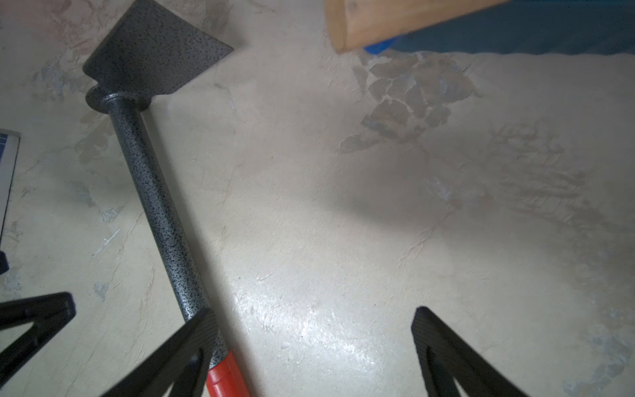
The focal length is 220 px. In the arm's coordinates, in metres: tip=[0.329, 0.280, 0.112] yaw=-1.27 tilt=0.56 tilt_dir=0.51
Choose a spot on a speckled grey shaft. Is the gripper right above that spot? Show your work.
Speckled grey shaft: pixel (164, 221)
Spot straight below the gripper: (329, 269)
Gap right in the picture ≈ -0.142 m
Gap up in the picture ≈ 0.038 m
Picture right, in the arm's axes = (cos(yaw), sin(yaw)) = (cos(-1.27), sin(-1.27)) = (0.296, -0.955)
Picture up, in the arm's axes = (-sin(yaw), cos(yaw)) = (0.955, 0.296)
Move = gap right × picture right + gap up × picture up = -0.142 × (0.296, -0.955) + 0.038 × (0.955, 0.296) = (-0.006, 0.147) m
Goal = tip + move = (0.329, 0.280) + (-0.006, 0.147) = (0.323, 0.427) m
Length of the move = √((-0.006)² + 0.147²) = 0.147 m
Lined up (within 0.02 m)? 0.147 ≥ 0.02, so no
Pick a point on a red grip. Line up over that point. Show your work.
Red grip: pixel (226, 382)
Spot straight below the gripper: (329, 269)
Gap right in the picture ≈ -0.084 m
Gap up in the picture ≈ -0.084 m
Picture right, in the arm's axes = (cos(yaw), sin(yaw)) = (cos(-1.27), sin(-1.27)) = (0.296, -0.955)
Picture up, in the arm's axes = (-sin(yaw), cos(yaw)) = (0.955, 0.296)
Move = gap right × picture right + gap up × picture up = -0.084 × (0.296, -0.955) + (-0.084) × (0.955, 0.296) = (-0.105, 0.055) m
Goal = tip + move = (0.329, 0.280) + (-0.105, 0.055) = (0.224, 0.335) m
Length of the move = √((-0.105)² + 0.055²) = 0.119 m
Lined up already (within 0.02 m)? 0.119 ≥ 0.02, so no
